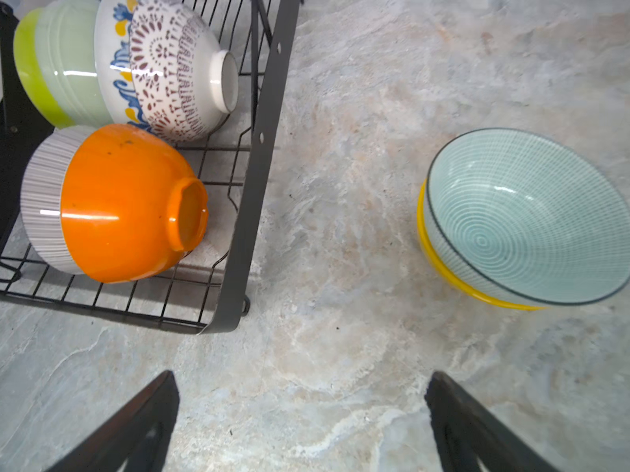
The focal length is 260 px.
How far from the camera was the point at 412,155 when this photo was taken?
0.269m

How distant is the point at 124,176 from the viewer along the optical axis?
6.88 inches

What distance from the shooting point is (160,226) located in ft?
0.619

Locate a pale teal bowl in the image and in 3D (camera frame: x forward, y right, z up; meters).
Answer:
(529, 216), at (0.199, 0.156, 0.013)

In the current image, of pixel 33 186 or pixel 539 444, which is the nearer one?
pixel 33 186

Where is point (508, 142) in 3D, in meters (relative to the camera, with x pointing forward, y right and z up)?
(0.190, 0.135, 0.061)

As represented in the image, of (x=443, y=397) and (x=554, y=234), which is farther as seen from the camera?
(x=554, y=234)

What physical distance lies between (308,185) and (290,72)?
5.68 inches

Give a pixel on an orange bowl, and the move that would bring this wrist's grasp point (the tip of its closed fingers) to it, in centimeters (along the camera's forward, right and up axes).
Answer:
[128,204], offset (8.0, -12.4, 7.1)

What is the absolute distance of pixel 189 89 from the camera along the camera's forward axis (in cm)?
22.1

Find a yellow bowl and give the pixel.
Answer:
(433, 255)

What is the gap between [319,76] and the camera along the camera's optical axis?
1.016ft

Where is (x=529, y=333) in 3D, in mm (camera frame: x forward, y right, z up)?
(215, 168, -71)

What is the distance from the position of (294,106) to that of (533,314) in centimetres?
29.1

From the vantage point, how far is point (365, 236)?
249 millimetres

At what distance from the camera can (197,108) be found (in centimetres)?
23.2

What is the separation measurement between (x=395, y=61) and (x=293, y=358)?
313 mm

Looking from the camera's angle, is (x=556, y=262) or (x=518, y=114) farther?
(x=518, y=114)

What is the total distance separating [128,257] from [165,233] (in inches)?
1.16

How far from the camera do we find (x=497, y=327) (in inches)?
8.57
